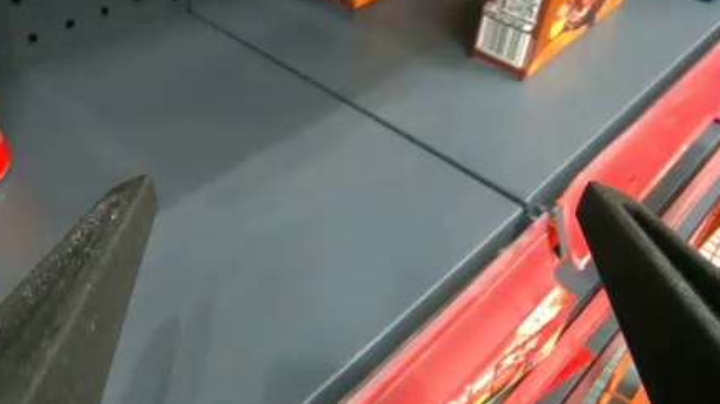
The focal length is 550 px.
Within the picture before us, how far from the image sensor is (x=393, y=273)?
0.794 feet

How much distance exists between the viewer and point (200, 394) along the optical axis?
7.81 inches

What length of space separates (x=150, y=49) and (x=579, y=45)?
28.8 cm

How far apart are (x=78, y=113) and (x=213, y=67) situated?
0.087 m

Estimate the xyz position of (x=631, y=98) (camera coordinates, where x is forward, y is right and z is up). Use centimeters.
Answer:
(34.1, 16.3, 6.2)

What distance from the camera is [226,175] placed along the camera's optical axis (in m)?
0.276

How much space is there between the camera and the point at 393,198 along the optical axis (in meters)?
0.272

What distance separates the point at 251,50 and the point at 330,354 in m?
0.228

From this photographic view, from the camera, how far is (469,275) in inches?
9.95

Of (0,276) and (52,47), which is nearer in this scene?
(0,276)

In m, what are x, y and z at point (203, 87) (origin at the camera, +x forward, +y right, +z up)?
(0.329, -0.096, 0.070)

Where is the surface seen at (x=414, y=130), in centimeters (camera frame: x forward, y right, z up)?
(30.8, 3.0, 3.9)

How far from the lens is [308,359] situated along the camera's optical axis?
0.211m

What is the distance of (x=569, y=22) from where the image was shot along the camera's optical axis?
0.351 metres

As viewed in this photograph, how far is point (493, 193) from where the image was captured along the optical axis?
0.919 ft

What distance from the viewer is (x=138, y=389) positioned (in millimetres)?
199

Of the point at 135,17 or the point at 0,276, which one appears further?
the point at 135,17

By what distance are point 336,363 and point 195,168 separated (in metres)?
0.130

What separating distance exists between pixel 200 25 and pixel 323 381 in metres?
0.285

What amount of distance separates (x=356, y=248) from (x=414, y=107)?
0.364 feet

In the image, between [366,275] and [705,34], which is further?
[705,34]
